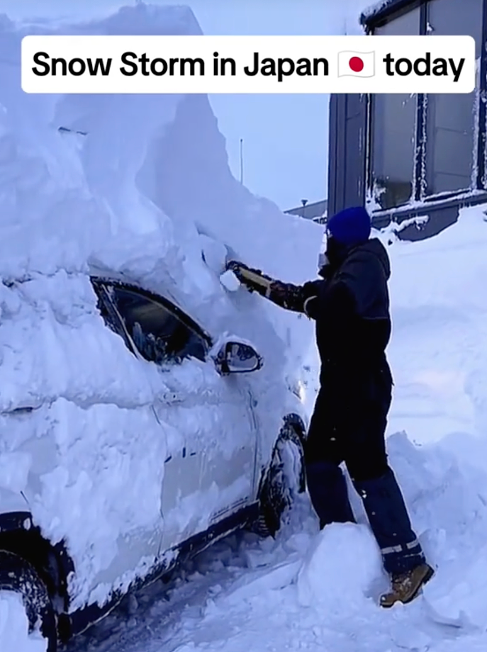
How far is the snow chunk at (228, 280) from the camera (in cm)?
462.5
